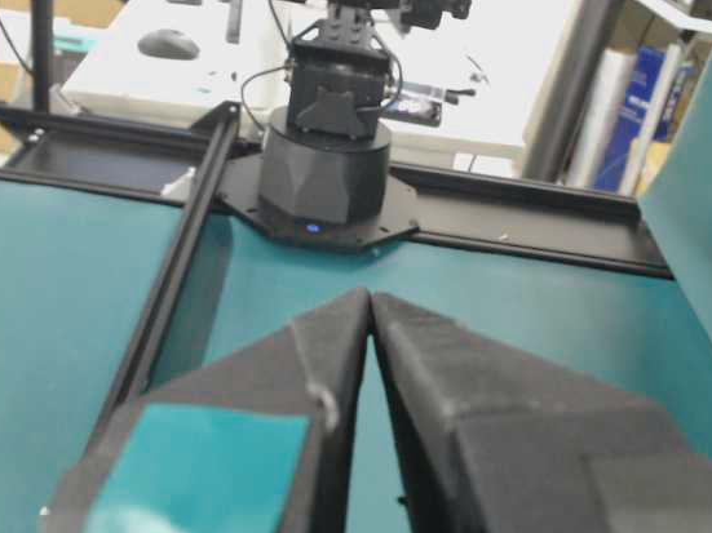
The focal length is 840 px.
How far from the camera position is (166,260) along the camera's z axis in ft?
2.185

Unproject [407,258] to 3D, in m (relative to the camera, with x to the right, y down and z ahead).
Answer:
(0.049, -0.007, 0.796)

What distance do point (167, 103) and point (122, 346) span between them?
20.40 inches

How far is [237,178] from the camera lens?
0.848 meters

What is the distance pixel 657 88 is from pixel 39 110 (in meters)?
1.826

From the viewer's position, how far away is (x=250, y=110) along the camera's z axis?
1.040 meters

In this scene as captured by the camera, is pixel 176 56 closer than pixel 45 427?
No

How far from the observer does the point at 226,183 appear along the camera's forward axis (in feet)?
2.733

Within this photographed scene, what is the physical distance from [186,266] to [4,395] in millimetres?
177

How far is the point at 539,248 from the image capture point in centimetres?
85.2

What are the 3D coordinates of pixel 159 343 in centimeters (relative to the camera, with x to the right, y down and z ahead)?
(-13.4, 5.3, 57.3)

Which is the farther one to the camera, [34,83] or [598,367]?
[34,83]

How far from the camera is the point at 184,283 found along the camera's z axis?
0.663 metres

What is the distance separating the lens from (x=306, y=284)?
728 mm

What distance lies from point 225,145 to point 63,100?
284 mm

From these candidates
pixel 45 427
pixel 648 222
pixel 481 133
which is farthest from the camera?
pixel 481 133

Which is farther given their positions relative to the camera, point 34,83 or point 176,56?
point 176,56

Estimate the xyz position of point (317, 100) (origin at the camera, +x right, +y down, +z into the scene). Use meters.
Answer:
(-0.034, -0.146, 0.738)

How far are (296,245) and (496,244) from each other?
20.8 cm

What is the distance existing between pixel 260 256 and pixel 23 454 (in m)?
0.302

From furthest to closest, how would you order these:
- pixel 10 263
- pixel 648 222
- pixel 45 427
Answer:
pixel 648 222 → pixel 10 263 → pixel 45 427

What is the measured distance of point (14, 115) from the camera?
92.2 centimetres

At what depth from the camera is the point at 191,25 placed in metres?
1.351
